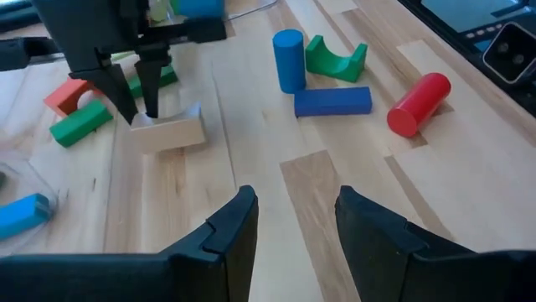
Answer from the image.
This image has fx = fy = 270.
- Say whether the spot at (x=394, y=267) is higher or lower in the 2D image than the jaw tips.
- Lower.
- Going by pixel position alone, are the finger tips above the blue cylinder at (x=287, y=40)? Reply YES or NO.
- NO.
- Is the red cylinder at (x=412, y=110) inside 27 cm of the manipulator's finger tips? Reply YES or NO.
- YES.
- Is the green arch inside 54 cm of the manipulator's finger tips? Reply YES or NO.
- YES.
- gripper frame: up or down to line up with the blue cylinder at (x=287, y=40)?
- Up.
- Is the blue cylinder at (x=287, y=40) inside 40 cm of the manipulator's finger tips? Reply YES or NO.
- YES.
